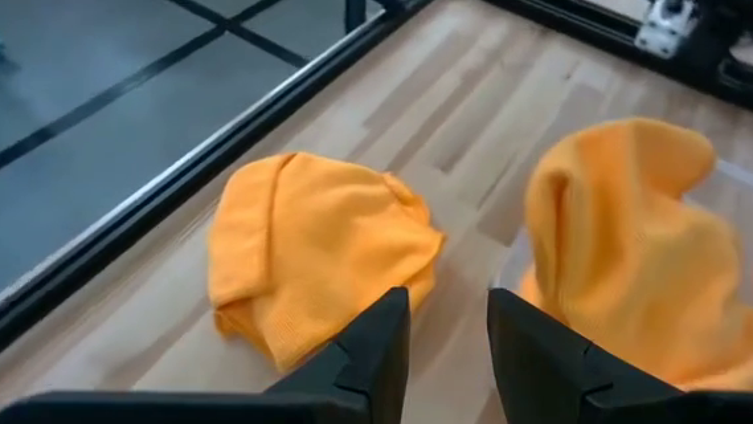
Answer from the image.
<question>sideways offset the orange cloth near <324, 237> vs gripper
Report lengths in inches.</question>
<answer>3.3 to the left</answer>
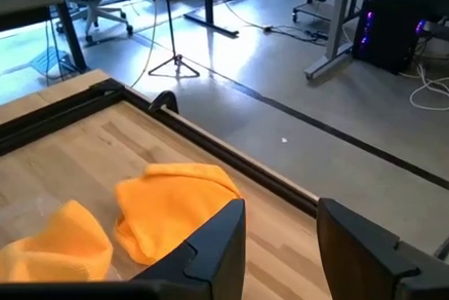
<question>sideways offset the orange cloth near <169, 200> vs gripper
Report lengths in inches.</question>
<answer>5.5 to the left</answer>
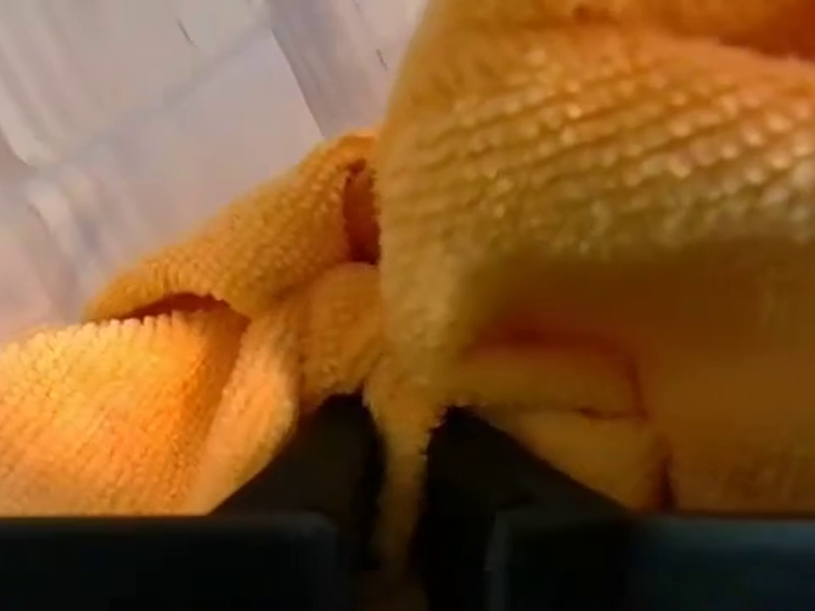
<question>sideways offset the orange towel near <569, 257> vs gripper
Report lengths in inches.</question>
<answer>0.8 to the right</answer>
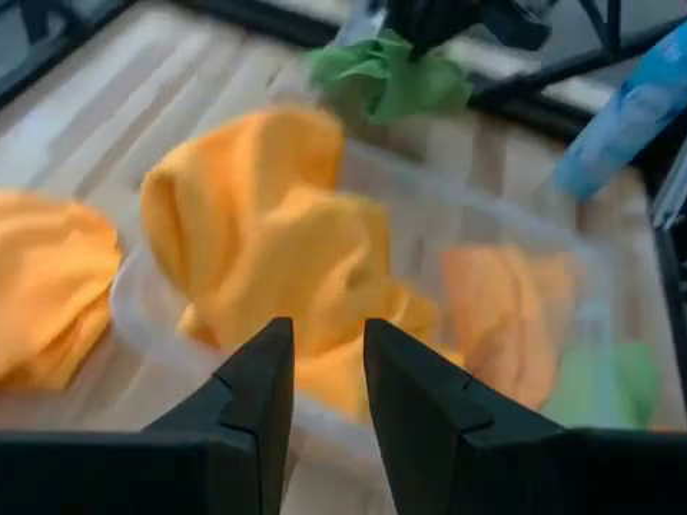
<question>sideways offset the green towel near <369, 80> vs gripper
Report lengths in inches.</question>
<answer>2.6 to the right</answer>
